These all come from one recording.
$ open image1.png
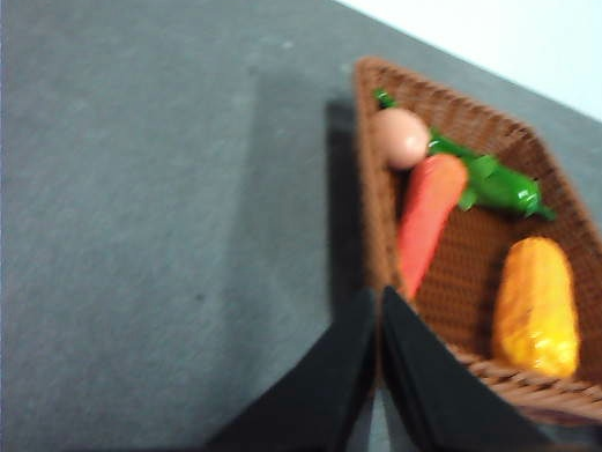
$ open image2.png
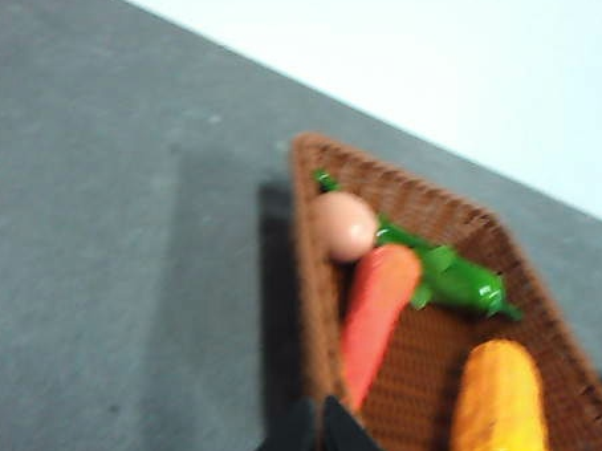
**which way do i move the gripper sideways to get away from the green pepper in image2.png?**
left

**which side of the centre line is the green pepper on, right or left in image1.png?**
right

